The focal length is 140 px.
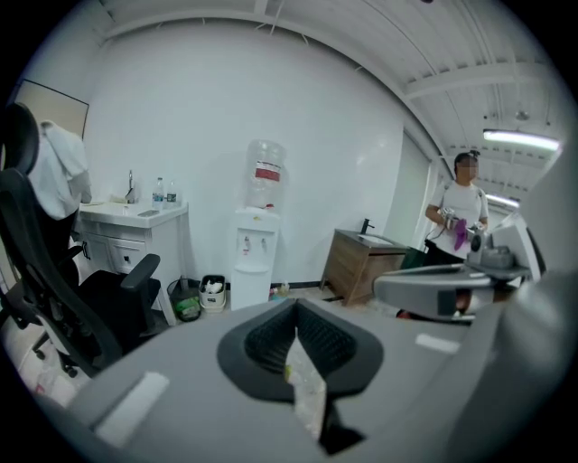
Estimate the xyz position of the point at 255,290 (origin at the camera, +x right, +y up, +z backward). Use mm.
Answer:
(-268, -449, -962)

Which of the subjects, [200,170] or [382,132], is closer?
[200,170]

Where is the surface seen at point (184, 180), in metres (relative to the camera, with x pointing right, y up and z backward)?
(-0.796, 0.382, -0.839)

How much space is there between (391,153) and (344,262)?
57.72 inches

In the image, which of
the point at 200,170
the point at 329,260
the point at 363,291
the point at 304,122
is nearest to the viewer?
the point at 200,170

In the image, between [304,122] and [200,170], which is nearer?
[200,170]

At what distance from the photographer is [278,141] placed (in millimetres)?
971

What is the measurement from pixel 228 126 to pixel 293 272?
4.641ft

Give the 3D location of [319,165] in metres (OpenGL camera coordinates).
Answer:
(0.252, 0.585, -1.122)

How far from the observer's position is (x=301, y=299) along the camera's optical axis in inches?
4.09

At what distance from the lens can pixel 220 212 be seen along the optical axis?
39.12 inches

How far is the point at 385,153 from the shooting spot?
1296 mm

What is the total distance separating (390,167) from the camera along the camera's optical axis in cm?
137.4

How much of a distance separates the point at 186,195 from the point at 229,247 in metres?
0.538

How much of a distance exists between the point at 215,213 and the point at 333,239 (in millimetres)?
1118

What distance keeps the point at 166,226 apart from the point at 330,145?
1.438 meters

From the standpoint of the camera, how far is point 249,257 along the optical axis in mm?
910

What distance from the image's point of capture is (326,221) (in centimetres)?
129.8

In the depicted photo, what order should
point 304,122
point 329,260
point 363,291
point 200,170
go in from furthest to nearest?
point 329,260
point 363,291
point 304,122
point 200,170

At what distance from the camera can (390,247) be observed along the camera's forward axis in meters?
1.065

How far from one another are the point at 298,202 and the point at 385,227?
1282 millimetres

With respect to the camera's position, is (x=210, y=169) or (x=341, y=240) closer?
(x=210, y=169)

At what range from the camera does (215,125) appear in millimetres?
793
